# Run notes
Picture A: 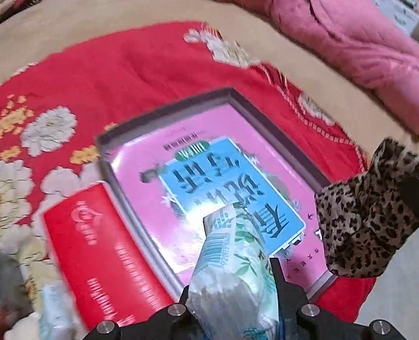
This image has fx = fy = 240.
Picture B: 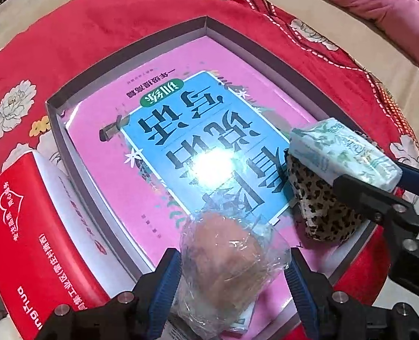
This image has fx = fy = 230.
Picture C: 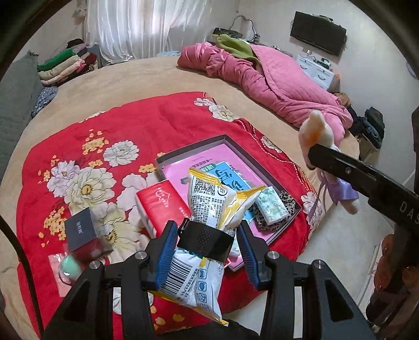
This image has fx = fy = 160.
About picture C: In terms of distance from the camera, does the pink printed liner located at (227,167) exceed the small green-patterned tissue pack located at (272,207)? Yes
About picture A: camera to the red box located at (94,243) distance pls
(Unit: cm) 15.7 cm
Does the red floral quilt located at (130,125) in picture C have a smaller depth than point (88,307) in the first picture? No
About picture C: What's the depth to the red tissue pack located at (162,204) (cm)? 24.8 cm
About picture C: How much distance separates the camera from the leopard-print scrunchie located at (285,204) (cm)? 33.6 cm
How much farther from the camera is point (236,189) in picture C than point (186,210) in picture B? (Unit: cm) 20.4 cm
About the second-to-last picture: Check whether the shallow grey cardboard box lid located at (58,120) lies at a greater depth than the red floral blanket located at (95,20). No
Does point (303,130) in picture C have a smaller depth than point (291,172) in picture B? Yes
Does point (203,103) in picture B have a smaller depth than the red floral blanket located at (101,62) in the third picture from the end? Yes
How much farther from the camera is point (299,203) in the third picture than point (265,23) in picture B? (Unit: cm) 9.3 cm
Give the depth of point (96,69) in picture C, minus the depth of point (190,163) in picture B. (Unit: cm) 116.3 cm
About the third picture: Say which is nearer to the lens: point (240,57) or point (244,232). Point (244,232)
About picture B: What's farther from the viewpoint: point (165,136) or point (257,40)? Point (257,40)
